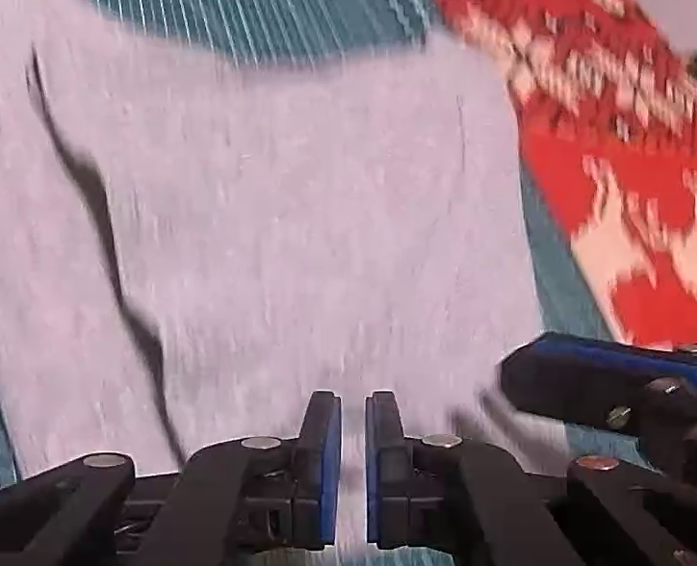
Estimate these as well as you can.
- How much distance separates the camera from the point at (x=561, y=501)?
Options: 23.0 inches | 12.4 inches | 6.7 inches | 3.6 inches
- 3.6 inches
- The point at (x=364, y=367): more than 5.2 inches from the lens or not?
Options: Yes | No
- Yes
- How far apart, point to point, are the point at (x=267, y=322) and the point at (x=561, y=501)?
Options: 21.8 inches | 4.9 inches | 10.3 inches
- 4.9 inches
